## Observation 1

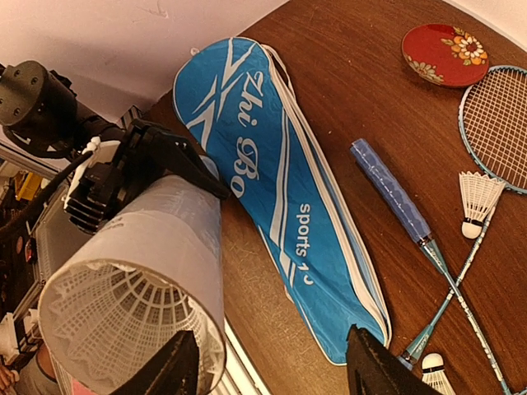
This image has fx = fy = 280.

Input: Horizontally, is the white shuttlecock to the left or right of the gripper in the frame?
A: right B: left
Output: A
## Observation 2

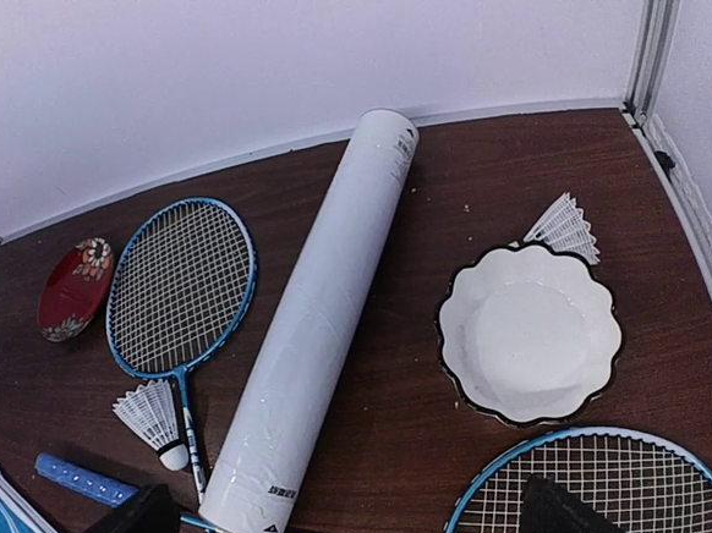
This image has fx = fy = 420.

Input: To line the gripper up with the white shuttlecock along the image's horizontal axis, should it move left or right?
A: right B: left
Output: B
